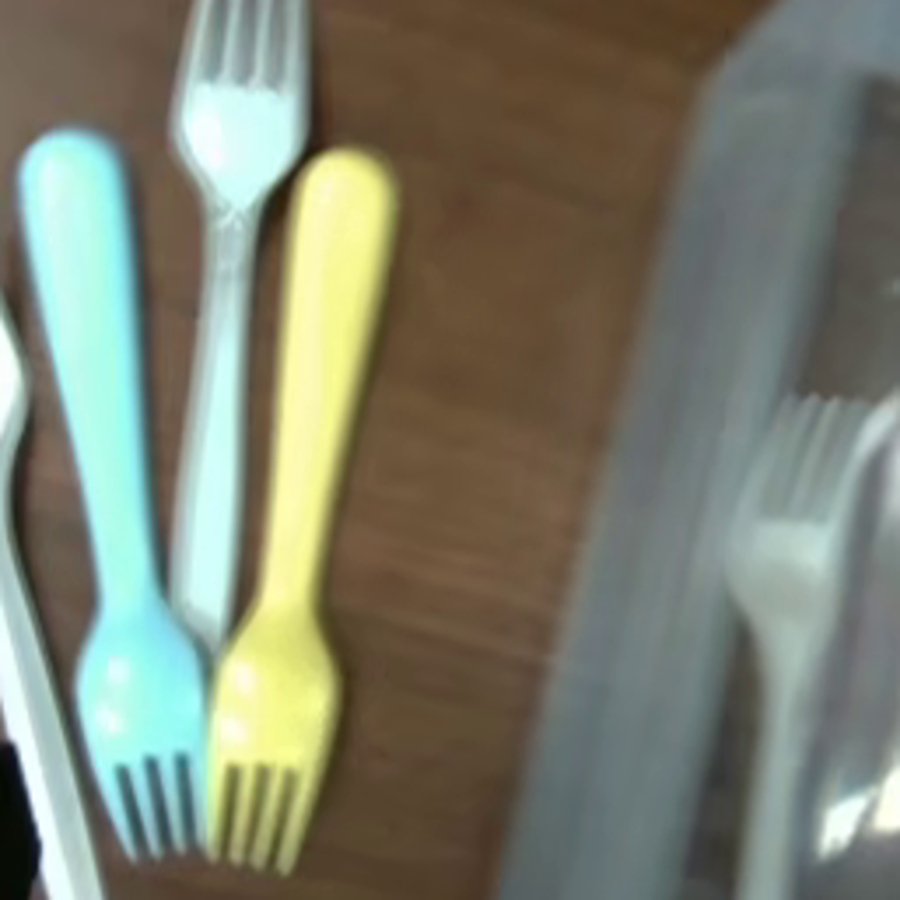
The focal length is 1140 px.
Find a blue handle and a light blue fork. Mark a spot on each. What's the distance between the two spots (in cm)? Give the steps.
Blue handle: pixel (75, 215), depth ≈ 25.0 cm
Light blue fork: pixel (138, 684), depth ≈ 24.2 cm
Offset in the image plane ≈ 10.3 cm
Depth offset = 25.0 - 24.2 = 0.8 cm
Distance = √(offset in the image plane² + depth offset²) = √(10.3² + 0.8²) = 10.3 cm
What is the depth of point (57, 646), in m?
0.246
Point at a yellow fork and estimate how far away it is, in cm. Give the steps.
Pixel: (278, 691)
Edges: (249, 862), (367, 154)
Size in pixels = √((367 - 249)² + (862 - 154)²) = 718 px
True size ≈ 16.0 cm
Distance = focal length × true size / size in pixels = 1140 × 16.0 / 718 = 25.4 cm
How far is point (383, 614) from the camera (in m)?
0.260
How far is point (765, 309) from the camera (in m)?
0.198
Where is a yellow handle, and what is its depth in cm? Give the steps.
Pixel: (341, 208)
Edges: (294, 608), (351, 153)
Size in pixels = √((351 - 294)² + (608 - 153)²) = 459 px
True size ≈ 10.4 cm
Distance = focal length × true size / size in pixels = 1140 × 10.4 / 459 = 25.8 cm
